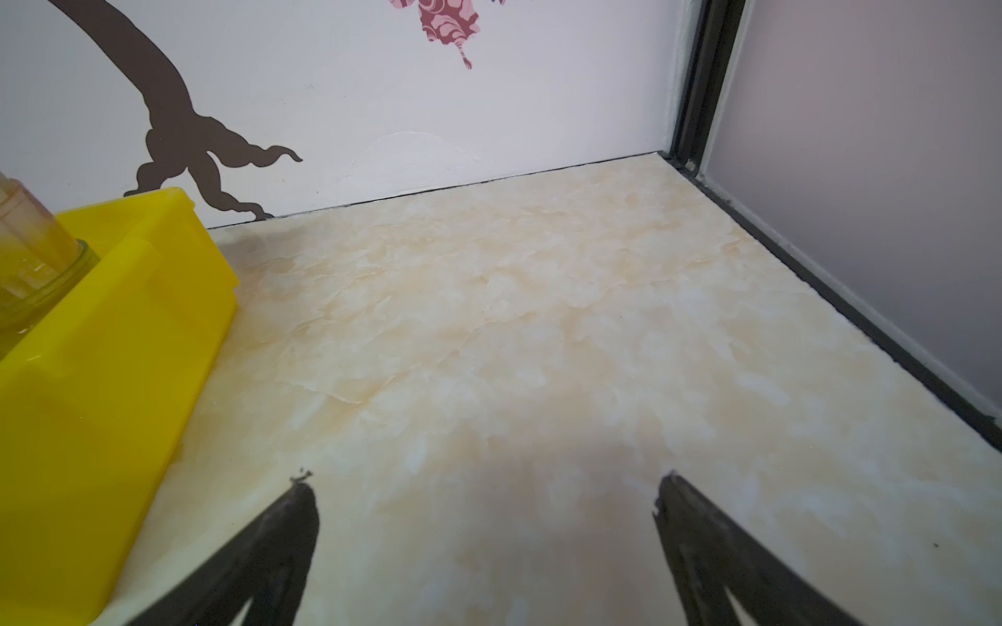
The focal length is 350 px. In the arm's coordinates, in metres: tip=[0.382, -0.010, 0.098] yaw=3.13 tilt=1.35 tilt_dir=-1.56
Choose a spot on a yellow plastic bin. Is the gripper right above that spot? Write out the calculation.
Yellow plastic bin: at (102, 376)
Going straight down, the gripper lands at: (509, 592)
Gap right in the picture ≈ -0.190 m
Gap up in the picture ≈ 0.072 m
Picture right, in the arm's axes = (cos(yaw), sin(yaw)) = (cos(3.13), sin(3.13)) = (-1.000, 0.012)
Picture up, in the arm's axes = (-sin(yaw), cos(yaw)) = (-0.012, -1.000)
Move = gap right × picture right + gap up × picture up = -0.190 × (-1.000, 0.012) + 0.072 × (-0.012, -1.000) = (0.189, -0.074) m
Target = tip + move = (0.382, -0.010) + (0.189, -0.074) = (0.571, -0.084) m
Distance to move = √(0.189² + (-0.074)²) = 0.203 m
Lined up (within 0.02 m)? 0.203 ≥ 0.02, so no
